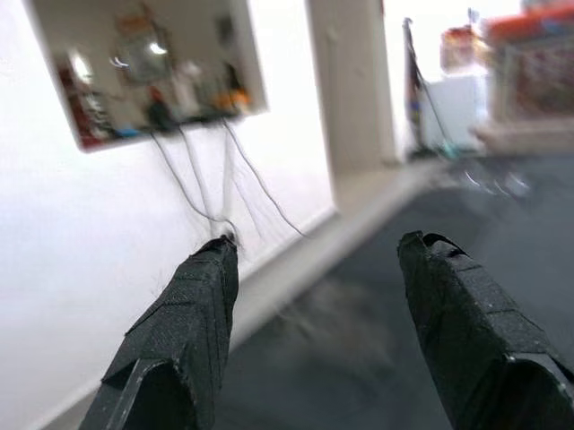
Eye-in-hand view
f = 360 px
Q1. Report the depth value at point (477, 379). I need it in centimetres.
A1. 6.6 cm

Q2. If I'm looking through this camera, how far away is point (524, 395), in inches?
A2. 2.4 in

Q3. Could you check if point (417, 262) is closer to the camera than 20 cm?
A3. Yes

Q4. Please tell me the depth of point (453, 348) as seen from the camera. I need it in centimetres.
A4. 7.4 cm

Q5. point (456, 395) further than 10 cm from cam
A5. No

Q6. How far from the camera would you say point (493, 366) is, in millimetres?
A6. 62 mm

